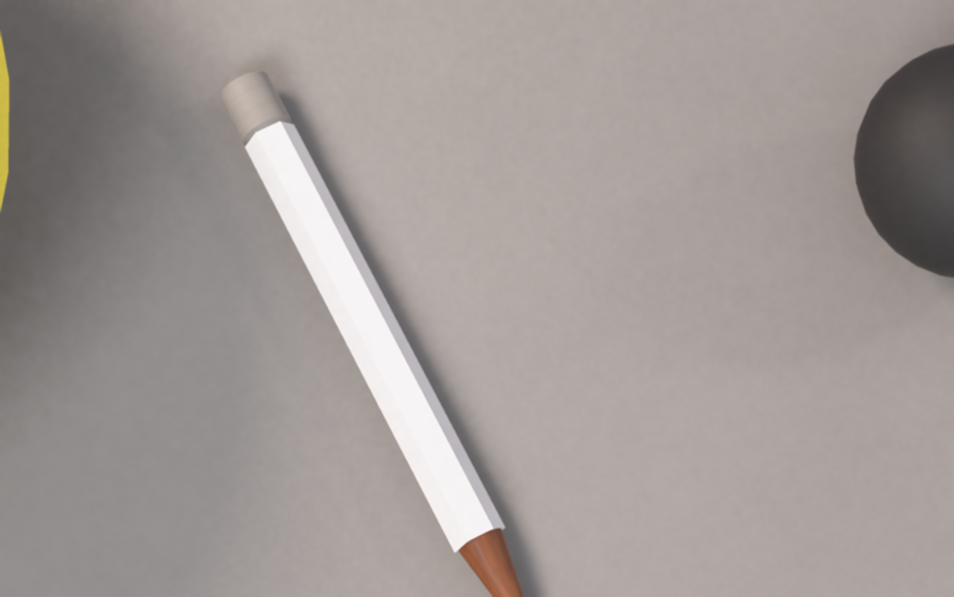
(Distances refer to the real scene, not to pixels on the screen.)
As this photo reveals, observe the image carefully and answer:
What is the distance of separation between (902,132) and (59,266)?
0.514 feet

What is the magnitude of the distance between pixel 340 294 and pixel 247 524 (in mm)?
45

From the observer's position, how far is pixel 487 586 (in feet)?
1.541

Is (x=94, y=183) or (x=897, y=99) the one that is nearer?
(x=897, y=99)

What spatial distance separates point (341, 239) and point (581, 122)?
53 millimetres

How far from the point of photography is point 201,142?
502 millimetres

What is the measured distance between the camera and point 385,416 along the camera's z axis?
480 millimetres

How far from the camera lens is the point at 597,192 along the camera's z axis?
0.500m

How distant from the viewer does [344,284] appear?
0.484m

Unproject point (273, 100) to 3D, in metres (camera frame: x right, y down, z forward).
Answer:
(-0.038, -0.037, 0.496)

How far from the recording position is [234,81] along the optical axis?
496 mm

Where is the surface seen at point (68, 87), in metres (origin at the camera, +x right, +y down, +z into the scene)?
(-0.078, -0.040, 0.506)

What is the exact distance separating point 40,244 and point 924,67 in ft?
0.543

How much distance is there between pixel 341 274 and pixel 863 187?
95 mm

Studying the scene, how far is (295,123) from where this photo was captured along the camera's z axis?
1.652 feet

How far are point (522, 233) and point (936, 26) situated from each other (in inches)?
3.56

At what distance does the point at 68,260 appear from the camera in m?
0.495

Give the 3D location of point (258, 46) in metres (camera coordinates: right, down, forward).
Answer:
(-0.042, -0.048, 0.508)

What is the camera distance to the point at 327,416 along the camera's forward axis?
0.486 meters
